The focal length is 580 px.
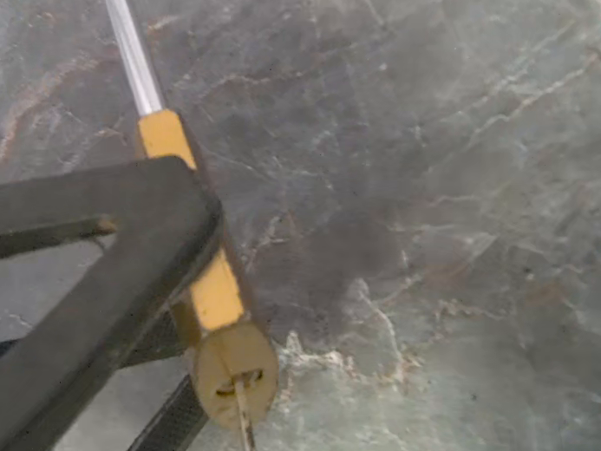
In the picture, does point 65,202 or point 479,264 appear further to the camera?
point 479,264

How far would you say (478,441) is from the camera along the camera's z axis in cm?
14.2

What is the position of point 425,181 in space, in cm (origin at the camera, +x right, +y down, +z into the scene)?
(3.2, -1.1, 15.3)

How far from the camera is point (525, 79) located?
0.143 m

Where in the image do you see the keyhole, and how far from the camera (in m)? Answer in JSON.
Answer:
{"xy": [230, 385], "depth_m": 0.106}

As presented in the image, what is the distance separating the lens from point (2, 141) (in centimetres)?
25.0

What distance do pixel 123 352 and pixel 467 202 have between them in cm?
9.3

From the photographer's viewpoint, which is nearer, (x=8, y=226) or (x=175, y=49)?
(x=8, y=226)

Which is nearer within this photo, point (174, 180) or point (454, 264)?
point (174, 180)

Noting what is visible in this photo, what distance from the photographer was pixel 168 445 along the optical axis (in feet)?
0.453

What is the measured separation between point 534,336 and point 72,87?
186mm

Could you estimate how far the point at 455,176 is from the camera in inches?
5.86

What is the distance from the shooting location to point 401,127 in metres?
0.157

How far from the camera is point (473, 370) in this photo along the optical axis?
0.471 ft

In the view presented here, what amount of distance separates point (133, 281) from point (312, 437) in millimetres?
93

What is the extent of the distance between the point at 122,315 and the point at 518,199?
0.097m

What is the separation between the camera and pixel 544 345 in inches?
5.37

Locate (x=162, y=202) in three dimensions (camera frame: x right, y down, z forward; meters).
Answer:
(-0.023, -0.004, 0.094)
